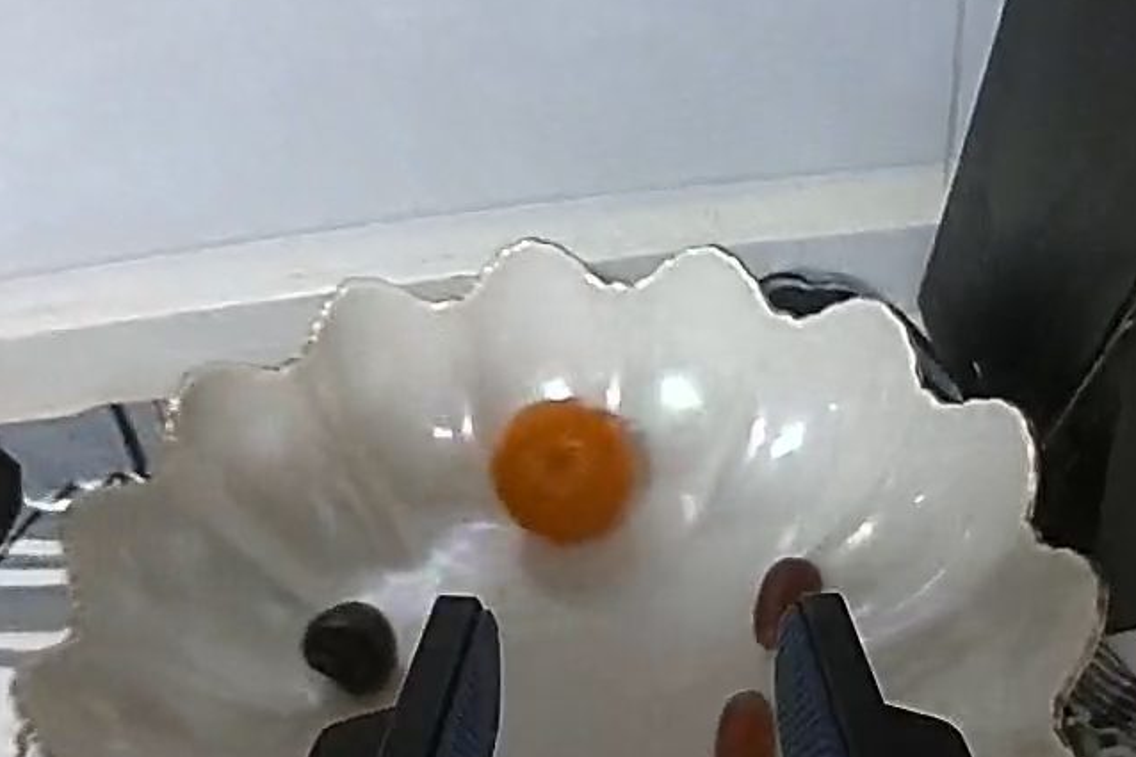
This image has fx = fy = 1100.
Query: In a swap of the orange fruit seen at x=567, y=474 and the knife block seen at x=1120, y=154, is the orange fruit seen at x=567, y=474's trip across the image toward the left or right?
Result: right
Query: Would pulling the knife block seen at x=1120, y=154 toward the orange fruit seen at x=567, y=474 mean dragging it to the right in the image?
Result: no
